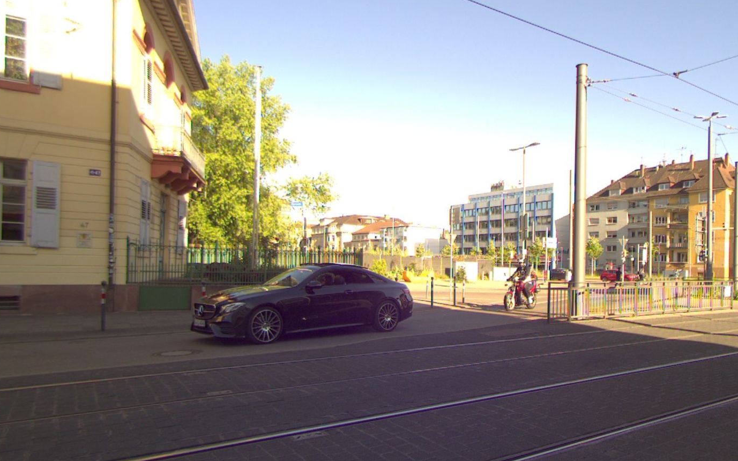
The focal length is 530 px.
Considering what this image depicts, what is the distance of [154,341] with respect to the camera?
31.9ft

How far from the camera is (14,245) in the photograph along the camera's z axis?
44.9ft

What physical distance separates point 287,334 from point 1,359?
13.6 ft

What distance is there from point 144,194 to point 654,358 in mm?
14773

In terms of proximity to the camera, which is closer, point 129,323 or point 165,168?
point 129,323

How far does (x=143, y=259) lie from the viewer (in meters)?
16.8

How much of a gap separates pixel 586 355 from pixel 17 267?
522 inches

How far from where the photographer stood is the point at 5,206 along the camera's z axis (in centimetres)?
1712

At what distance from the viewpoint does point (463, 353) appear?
7895mm

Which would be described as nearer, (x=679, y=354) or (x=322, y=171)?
(x=679, y=354)

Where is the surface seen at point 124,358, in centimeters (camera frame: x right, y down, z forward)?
(-351, 180, 797)

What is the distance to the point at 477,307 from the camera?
52.1 ft

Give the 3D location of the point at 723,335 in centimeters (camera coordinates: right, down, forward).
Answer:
(686, 193, 945)

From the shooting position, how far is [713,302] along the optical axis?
16197 mm

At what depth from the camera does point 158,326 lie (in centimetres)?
1174

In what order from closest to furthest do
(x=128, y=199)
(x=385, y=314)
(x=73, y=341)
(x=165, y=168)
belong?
(x=73, y=341)
(x=385, y=314)
(x=128, y=199)
(x=165, y=168)

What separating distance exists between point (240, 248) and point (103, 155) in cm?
551

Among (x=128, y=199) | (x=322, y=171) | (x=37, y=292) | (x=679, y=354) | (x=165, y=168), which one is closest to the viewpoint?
(x=679, y=354)

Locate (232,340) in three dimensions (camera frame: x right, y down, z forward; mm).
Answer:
(-2427, 1912, 9755)

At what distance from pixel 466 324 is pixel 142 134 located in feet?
36.9

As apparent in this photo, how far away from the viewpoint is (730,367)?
6631mm

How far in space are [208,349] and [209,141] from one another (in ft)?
177

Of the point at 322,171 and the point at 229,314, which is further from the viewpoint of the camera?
the point at 322,171
